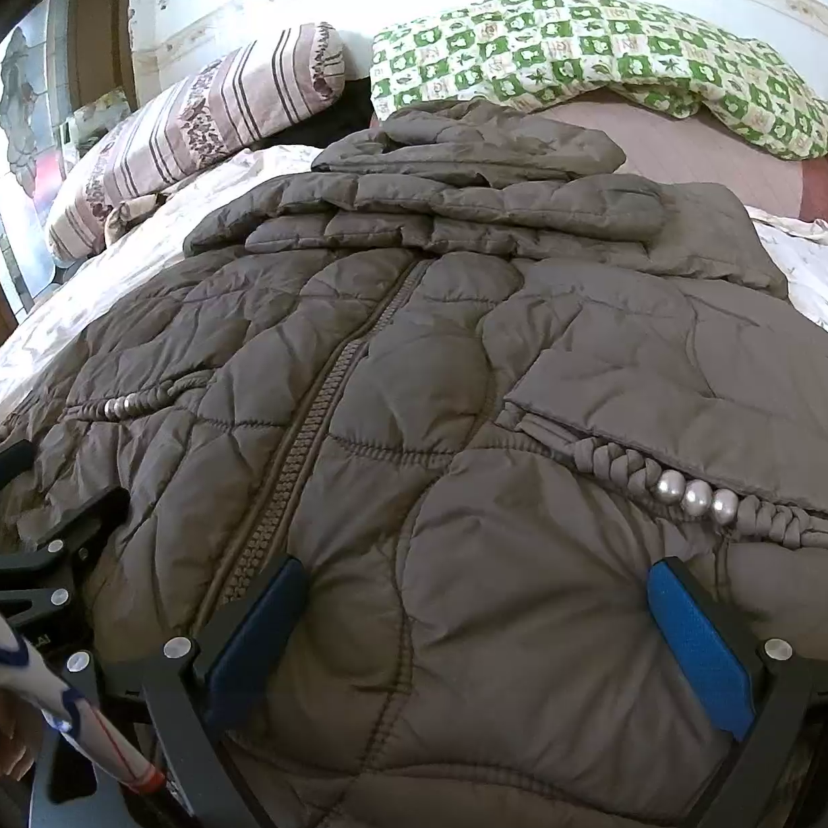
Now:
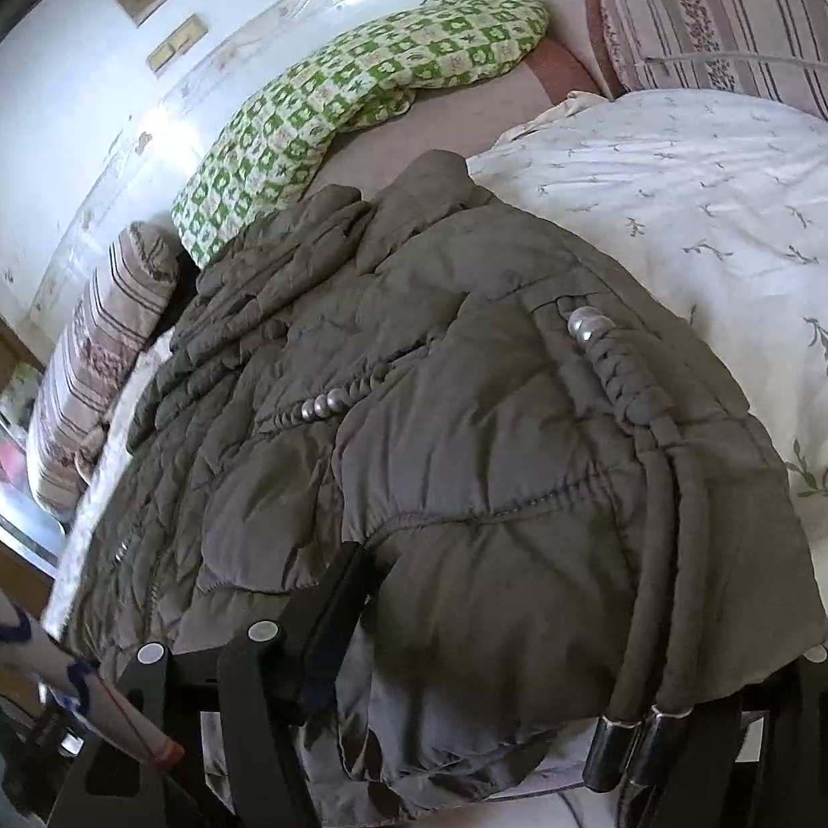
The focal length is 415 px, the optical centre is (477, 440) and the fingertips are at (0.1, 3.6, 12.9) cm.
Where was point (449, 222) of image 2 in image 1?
[783, 310]
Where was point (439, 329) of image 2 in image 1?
out of view
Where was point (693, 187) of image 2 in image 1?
out of view
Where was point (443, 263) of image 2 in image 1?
[820, 387]
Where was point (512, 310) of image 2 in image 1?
out of view
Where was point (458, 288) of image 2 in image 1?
out of view
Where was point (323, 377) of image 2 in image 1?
[698, 444]
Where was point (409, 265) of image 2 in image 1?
[779, 348]
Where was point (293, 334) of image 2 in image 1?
[551, 278]
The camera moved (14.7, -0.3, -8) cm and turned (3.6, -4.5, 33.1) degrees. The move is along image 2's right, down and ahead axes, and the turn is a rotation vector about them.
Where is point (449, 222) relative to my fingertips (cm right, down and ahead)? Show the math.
Same point in image 1: (783, 310)
Lens distortion: too large to triangulate
Estimated depth ≈ 26.3 cm
Right of the camera ≈ -2.0 cm
Down from the camera ≈ -15.3 cm
Offset = (right, down, depth) - fingertips = (-2.0, -15.3, 26.3) - (0.1, 3.6, 12.9) = (-2.1, -18.9, 13.4) cm
Between the fingers? no
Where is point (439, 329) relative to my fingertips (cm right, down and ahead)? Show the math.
Same point in image 1: out of view, so can't triangulate
Estimated depth ≈ 16.4 cm
Right of the camera = (x - centre x) × depth / focal length = (439 - 477) × 16.4 / 415 = -1.5 cm
Down from the camera = (y - centre y) × depth / focal length = (329 - 440) × 16.4 / 415 = -4.4 cm
Offset = (right, down, depth) - fingertips = (-1.5, -4.4, 16.4) - (0.1, 3.6, 12.9) = (-1.6, -8.0, 3.5) cm
Between the fingers? no
